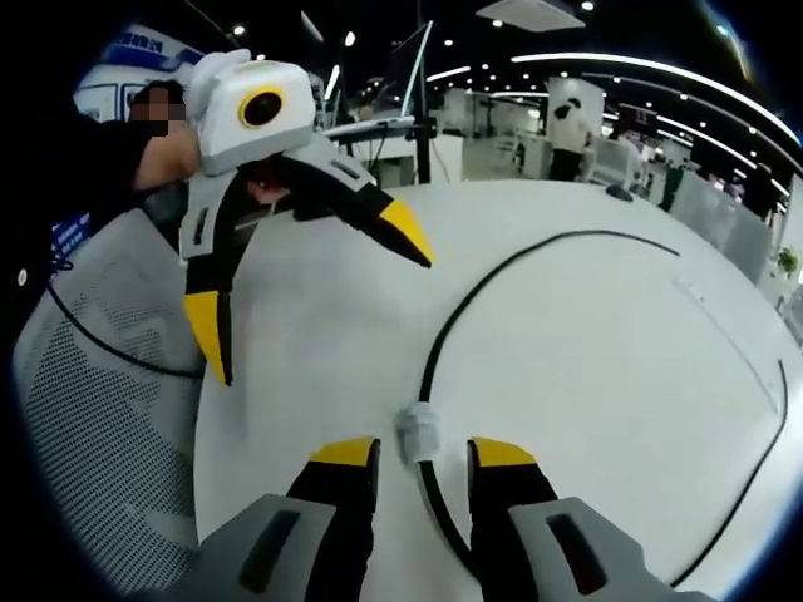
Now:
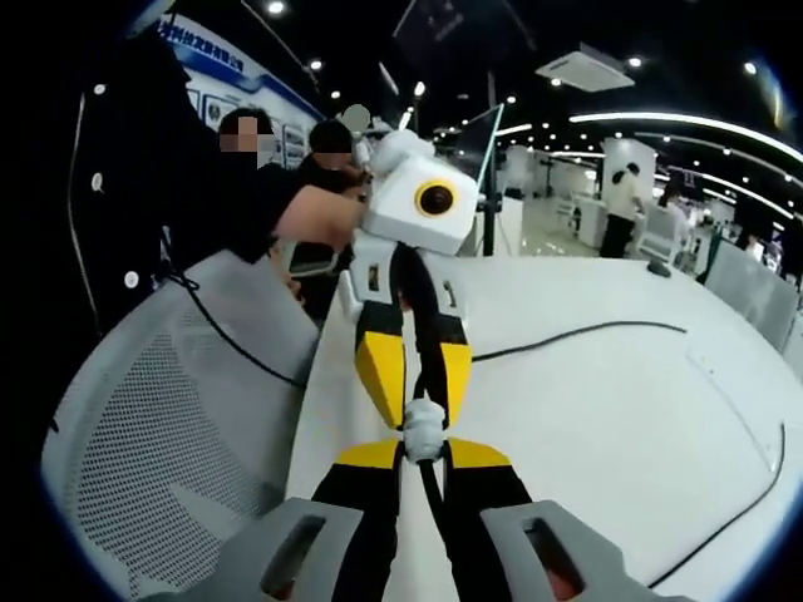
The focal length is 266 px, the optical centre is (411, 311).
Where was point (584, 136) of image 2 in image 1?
[526, 75]
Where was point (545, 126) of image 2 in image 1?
[484, 67]
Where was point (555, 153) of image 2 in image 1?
[495, 94]
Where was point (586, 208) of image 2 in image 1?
[530, 144]
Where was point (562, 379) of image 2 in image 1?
[534, 312]
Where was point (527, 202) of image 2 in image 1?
[467, 142]
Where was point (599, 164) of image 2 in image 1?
[542, 103]
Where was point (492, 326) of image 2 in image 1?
hidden
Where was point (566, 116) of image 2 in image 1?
[507, 56]
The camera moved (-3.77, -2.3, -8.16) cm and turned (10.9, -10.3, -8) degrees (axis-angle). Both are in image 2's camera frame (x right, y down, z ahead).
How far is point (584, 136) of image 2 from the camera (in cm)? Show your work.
Match in image 1: (526, 75)
Lens distortion: too large to triangulate
Depth: about 338.5 cm
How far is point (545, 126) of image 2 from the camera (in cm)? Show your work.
Match in image 1: (484, 67)
Lens distortion: too large to triangulate
Depth: about 355.7 cm
